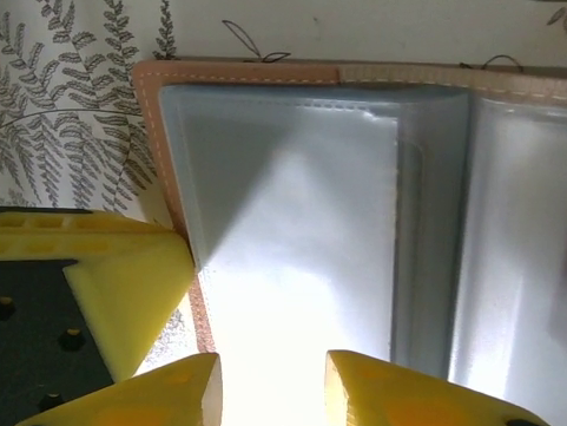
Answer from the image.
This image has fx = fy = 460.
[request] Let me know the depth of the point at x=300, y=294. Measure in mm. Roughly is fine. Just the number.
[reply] 111
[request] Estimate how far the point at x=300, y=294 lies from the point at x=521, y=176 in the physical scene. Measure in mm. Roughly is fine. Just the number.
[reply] 55
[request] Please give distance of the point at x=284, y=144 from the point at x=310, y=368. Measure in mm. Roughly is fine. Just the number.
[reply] 64
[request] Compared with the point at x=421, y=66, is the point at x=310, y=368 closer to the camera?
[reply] nope
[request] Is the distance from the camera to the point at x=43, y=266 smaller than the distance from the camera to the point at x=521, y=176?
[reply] nope
